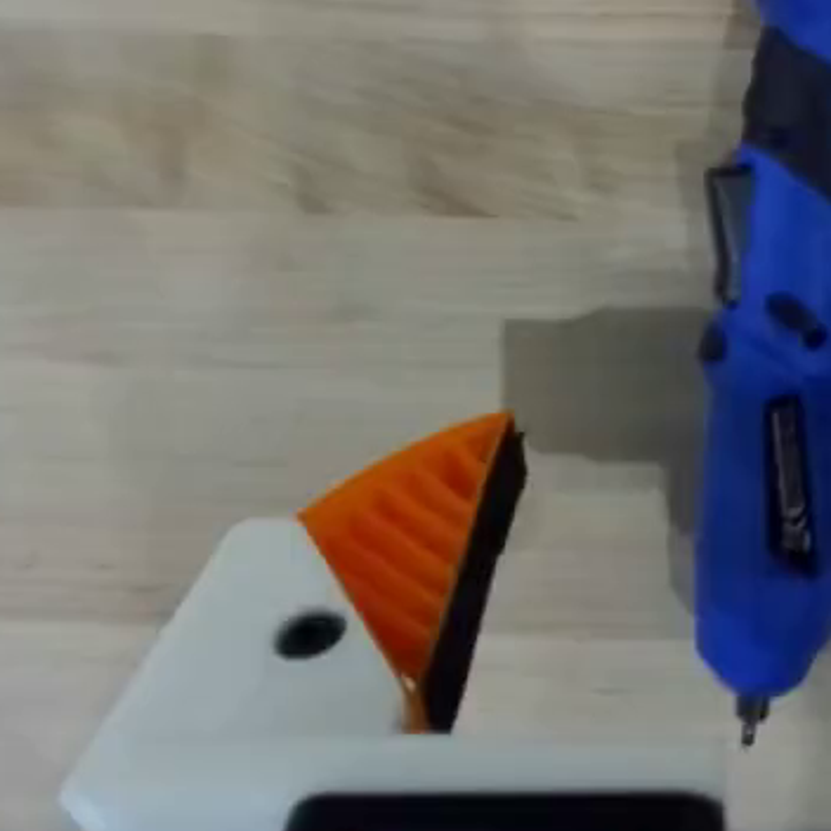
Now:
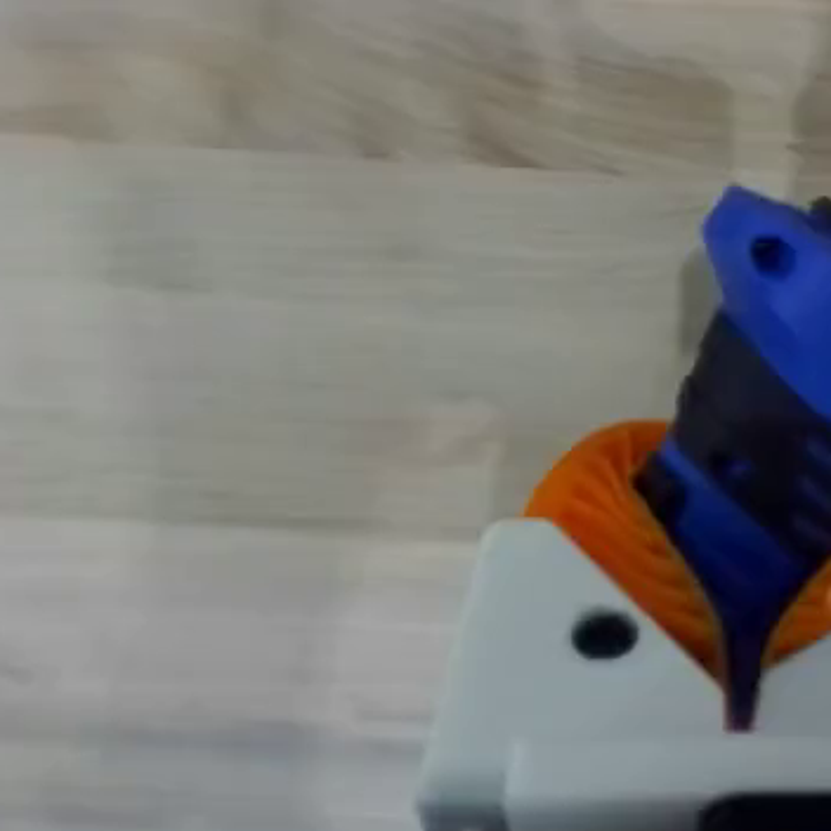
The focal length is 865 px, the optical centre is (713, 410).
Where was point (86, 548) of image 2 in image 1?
[17, 644]
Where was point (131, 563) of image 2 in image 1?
[65, 658]
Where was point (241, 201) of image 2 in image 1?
[180, 263]
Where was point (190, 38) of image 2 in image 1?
[124, 96]
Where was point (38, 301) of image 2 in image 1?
out of view
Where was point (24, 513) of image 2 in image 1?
out of view
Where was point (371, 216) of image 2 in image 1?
[315, 273]
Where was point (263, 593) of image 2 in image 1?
hidden
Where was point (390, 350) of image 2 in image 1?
[339, 417]
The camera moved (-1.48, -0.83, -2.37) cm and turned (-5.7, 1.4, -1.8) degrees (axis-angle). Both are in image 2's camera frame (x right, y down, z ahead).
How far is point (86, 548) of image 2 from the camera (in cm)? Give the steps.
In image 1: (17, 644)
Lens distortion: small
Without the rotation = (17, 644) rotated by (5.7, -1.4, 1.8) degrees = (-9, 535)
Parallax in x = -9 − 86 = -95 px
Pixels from centre = -9 − 713 = -722 px
Depth = (focal length × move right − pixels from centre × move ahead) / parallax = (865 × (-1.48) − (-722) × (-2.37)) / (-95) = (-1280.2 − 1711.14) / (-95) = -2991.34 / (-95) = 31.5 cm
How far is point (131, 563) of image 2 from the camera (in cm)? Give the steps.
In image 1: (65, 658)
Lens distortion: small
Without the rotation = (65, 658) rotated by (5.7, -1.4, 1.8) degrees = (40, 550)
Parallax in x = 40 − 131 = -91 px
Pixels from centre = 40 − 713 = -673 px
Depth = (focal length × move right − pixels from centre × move ahead) / parallax = (865 × (-1.48) − (-673) × (-2.37)) / (-91) = (-1280.2 − 1595.01) / (-91) = -2875.21 / (-91) = 31.6 cm
